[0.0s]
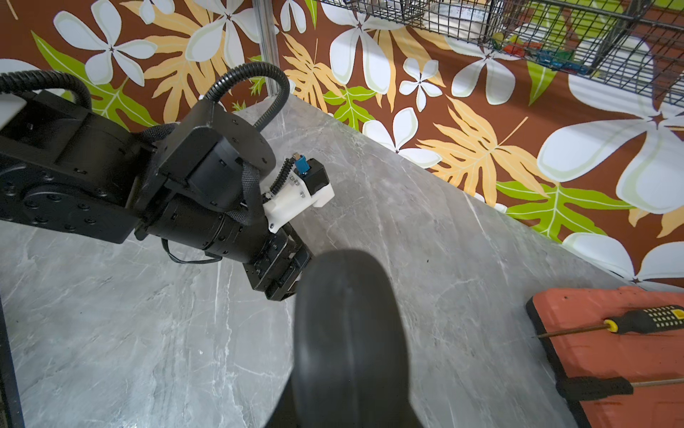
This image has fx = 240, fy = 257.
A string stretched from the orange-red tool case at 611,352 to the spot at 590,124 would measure 11.7 inches.
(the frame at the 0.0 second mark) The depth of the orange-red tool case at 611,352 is 11.4 inches.
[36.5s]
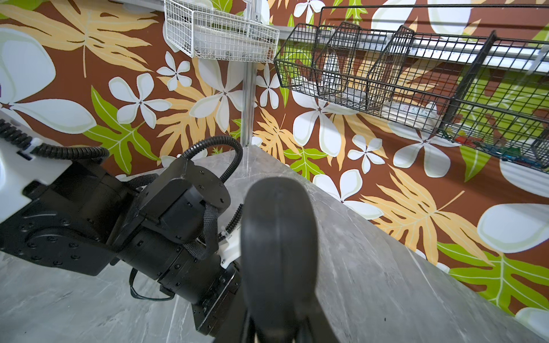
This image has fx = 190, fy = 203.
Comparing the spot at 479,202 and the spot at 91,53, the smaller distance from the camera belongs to the spot at 479,202.
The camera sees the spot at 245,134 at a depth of 33.1 inches.
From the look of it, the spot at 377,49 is 16.0 inches from the camera.
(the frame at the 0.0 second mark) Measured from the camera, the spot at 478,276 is 16.1 inches away.
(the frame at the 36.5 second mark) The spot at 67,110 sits 17.8 inches from the camera.
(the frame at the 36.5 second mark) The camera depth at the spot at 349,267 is 16.0 inches.
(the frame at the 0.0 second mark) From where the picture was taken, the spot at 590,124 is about 14.3 inches away.
